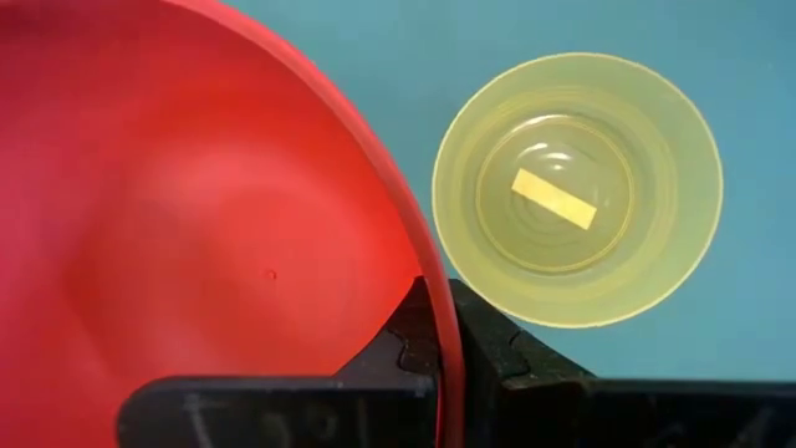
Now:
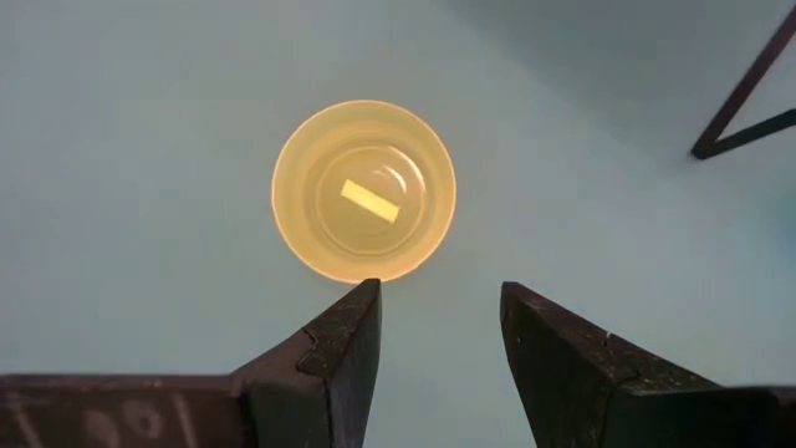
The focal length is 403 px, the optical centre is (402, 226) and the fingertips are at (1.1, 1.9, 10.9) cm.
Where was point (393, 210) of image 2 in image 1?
[587, 213]
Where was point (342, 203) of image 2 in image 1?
[513, 201]
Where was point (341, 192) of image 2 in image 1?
[512, 186]
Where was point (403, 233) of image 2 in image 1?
[600, 245]
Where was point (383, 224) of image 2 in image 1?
[571, 231]
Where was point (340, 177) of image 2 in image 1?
[509, 166]
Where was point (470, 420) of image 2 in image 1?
out of view
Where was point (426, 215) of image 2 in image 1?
[637, 220]
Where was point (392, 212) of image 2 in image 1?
[585, 214]
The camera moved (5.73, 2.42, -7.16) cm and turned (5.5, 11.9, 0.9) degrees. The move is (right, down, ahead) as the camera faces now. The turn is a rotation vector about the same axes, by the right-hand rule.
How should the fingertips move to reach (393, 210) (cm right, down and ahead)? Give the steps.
Same point in image 1: (587, 213)
Lens distortion: small
With the camera's turn undone = (587, 213) rotated by (-5.5, -11.9, -0.9) degrees = (493, 249)
Parallax in x = 493 - 393 = 100 px
Pixels from centre = 493 - 402 = 91 px
Depth = (focal length · move right - pixels from centre · move ahead) / parallax = (403 · 5.73 - 91 · (-7.16)) / 100 = (2309.19 - (-651.56)) / 100 = 2960.75 / 100 = 29.6 cm
Right of the camera = (x - centre x) · depth / focal length = (393 - 402) · 29.6 / 403 = -0.7 cm
Down from the camera = (y - centre y) · depth / focal length = (210 - 226) · 29.6 / 403 = -1.2 cm
Offset = (right, down, depth) - fingertips = (-0.7, -1.2, 29.6) - (1.1, 1.9, 10.9) = (-1.8, -3.1, 18.7) cm
Would the fingertips close on that exact spot? no
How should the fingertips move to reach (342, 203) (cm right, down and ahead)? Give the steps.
Same point in image 1: (513, 201)
Lens distortion: small
With the camera's turn undone = (513, 201) rotated by (-5.5, -11.9, -0.9) degrees = (426, 239)
Parallax in x = 426 - 342 = 84 px
Pixels from centre = 426 - 402 = 24 px
Depth = (focal length · move right - pixels from centre · move ahead) / parallax = (403 · 5.73 - 24 · (-7.16)) / 84 = (2309.19 - (-171.84)) / 84 = 2481.03 / 84 = 29.5 cm
Right of the camera = (x - centre x) · depth / focal length = (342 - 402) · 29.5 / 403 = -4.4 cm
Down from the camera = (y - centre y) · depth / focal length = (203 - 226) · 29.5 / 403 = -1.7 cm
Offset = (right, down, depth) - fingertips = (-4.4, -1.7, 29.5) - (1.1, 1.9, 10.9) = (-5.5, -3.6, 18.6) cm
Would the fingertips close on that exact spot? no
